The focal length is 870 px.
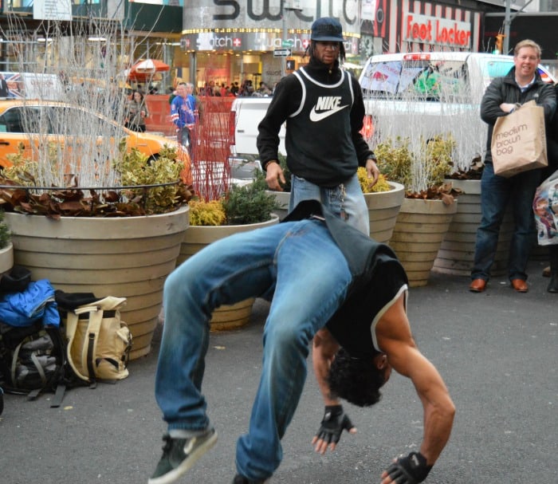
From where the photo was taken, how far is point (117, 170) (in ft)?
18.6

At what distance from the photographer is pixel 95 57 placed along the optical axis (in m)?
5.74

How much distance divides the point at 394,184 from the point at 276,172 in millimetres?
2539

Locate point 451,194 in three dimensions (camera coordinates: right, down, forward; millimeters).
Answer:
(1538, -419, 7797)

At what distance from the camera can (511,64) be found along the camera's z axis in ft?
39.9

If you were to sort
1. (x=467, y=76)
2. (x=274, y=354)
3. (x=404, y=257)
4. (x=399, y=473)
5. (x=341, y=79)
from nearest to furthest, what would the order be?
(x=274, y=354) < (x=399, y=473) < (x=341, y=79) < (x=404, y=257) < (x=467, y=76)

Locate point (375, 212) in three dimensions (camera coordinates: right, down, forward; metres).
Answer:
(0.77, -0.23, 6.95)

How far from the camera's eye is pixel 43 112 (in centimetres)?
563

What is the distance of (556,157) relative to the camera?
782 centimetres

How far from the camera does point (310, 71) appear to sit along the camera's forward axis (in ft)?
17.4

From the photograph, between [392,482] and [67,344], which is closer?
[392,482]

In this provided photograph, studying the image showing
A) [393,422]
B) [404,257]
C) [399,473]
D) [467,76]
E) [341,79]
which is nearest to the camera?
[399,473]

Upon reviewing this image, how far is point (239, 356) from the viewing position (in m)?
5.60

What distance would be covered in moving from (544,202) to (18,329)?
4.69 metres

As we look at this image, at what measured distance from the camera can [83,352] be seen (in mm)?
4887

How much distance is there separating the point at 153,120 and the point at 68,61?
20001 millimetres

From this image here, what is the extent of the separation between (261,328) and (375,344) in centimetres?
314

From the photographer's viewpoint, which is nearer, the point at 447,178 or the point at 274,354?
the point at 274,354

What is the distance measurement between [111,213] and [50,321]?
777 mm

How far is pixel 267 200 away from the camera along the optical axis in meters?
6.48

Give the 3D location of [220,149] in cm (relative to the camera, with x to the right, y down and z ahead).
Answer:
(-45, -70, 665)

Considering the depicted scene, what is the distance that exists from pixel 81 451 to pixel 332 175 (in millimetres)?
2212

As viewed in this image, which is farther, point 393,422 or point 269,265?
point 393,422
